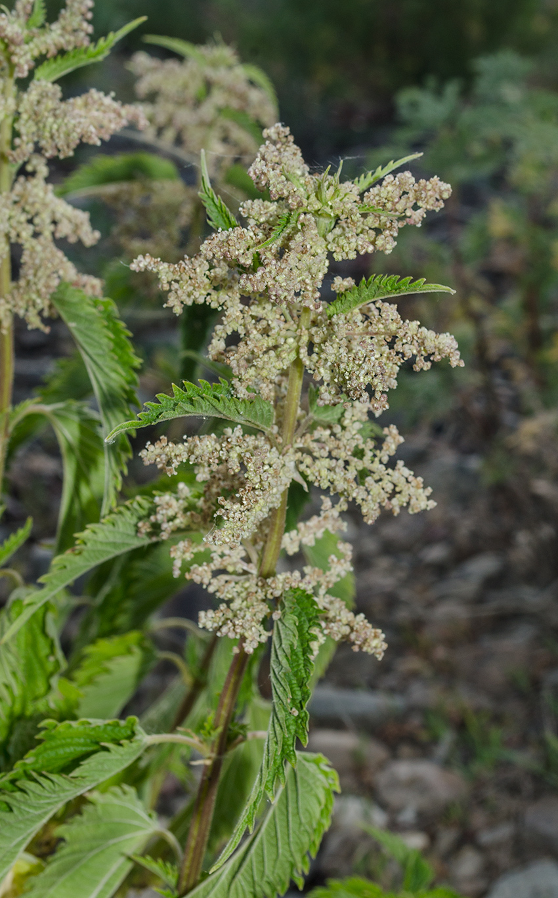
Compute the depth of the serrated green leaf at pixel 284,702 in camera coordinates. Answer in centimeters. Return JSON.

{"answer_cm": 33.1}

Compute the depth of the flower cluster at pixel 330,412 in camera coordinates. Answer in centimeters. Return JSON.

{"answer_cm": 35.7}

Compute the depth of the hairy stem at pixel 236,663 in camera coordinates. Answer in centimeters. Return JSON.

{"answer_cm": 36.9}

